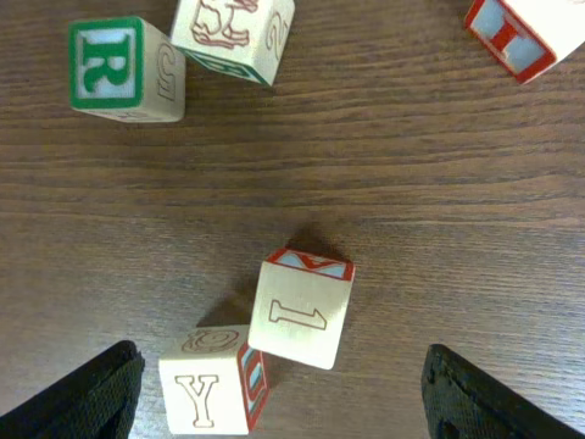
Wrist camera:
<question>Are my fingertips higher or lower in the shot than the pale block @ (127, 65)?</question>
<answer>lower</answer>
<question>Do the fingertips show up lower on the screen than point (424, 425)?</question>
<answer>no</answer>
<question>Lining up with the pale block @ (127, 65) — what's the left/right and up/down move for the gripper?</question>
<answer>53 millimetres to the left, 63 millimetres up</answer>
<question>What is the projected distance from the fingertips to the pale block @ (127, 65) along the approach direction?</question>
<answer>about 73 millimetres</answer>
